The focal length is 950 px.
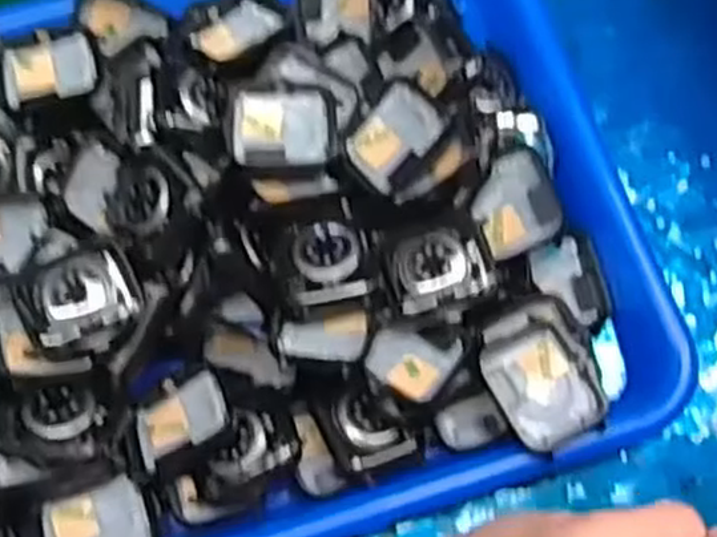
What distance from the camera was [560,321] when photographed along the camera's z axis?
1.178ft

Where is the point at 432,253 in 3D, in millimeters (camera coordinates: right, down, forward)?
(28, -6, 356)

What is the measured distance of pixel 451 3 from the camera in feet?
1.401

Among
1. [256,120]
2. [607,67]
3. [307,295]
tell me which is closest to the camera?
[307,295]

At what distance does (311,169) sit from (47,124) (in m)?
0.108

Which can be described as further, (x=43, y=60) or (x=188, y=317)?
(x=43, y=60)

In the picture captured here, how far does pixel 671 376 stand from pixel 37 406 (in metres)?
0.233

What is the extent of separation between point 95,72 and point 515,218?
181mm

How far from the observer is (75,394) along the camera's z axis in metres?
0.340

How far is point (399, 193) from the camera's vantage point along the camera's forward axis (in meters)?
0.373

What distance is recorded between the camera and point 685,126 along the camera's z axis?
41.9 centimetres

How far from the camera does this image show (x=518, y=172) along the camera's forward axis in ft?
1.231

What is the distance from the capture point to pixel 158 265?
350mm

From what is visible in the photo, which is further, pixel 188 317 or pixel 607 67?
pixel 607 67

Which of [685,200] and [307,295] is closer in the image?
[307,295]

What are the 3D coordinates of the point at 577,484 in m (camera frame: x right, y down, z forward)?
(0.085, 0.084, 0.369)

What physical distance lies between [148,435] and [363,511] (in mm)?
87

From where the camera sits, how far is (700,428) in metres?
0.372

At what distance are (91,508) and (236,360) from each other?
0.076 metres

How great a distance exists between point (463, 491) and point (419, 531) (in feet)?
0.075

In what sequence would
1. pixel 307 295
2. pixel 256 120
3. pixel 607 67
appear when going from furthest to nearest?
pixel 607 67 > pixel 256 120 > pixel 307 295

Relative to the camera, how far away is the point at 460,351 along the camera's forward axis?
359mm

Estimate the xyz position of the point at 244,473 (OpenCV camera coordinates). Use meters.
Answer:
(-0.042, 0.075, 0.348)
